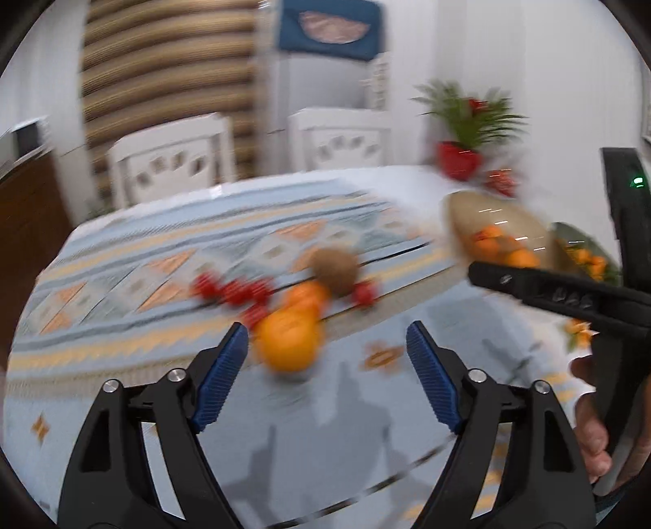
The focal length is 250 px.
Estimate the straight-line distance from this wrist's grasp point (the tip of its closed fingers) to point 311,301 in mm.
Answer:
109

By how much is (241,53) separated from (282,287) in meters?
1.75

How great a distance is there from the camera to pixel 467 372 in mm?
70

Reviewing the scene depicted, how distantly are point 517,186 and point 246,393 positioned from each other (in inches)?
35.77

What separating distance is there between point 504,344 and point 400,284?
0.503 feet

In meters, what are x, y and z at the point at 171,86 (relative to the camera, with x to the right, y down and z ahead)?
(-1.007, -1.135, 1.107)

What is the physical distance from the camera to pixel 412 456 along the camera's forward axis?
145 mm

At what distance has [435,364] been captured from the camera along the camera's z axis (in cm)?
8.0

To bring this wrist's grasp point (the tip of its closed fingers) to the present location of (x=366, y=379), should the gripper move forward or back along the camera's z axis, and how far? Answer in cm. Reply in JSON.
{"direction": "forward", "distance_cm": 7.4}

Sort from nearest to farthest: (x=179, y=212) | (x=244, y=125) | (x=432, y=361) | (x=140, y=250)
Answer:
(x=432, y=361), (x=140, y=250), (x=179, y=212), (x=244, y=125)

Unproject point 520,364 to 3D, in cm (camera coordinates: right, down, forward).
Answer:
(21.8, 11.7, 20.1)

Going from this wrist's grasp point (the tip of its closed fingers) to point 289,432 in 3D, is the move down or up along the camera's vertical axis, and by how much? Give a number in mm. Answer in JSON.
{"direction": "down", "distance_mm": 100}

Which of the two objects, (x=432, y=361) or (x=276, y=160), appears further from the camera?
(x=276, y=160)

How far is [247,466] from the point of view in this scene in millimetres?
134

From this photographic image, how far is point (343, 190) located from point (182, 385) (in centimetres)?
51.3

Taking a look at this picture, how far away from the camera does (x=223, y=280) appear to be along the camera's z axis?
28.9 centimetres

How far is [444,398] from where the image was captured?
6.8 cm

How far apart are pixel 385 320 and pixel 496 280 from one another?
142 mm

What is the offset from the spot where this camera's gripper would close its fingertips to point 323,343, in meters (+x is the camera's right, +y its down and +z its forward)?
(-0.002, 0.045, 0.104)

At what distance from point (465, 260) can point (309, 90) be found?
106.0 cm

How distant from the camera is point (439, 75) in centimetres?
61.0

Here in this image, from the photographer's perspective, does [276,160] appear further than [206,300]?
Yes

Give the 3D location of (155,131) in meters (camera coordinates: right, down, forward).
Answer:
(-0.468, -0.355, 0.505)

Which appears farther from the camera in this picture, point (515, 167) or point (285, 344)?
point (515, 167)

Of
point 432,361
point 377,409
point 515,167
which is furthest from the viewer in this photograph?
point 515,167

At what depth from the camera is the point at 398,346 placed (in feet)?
0.76

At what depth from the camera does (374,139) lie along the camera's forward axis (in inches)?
30.57
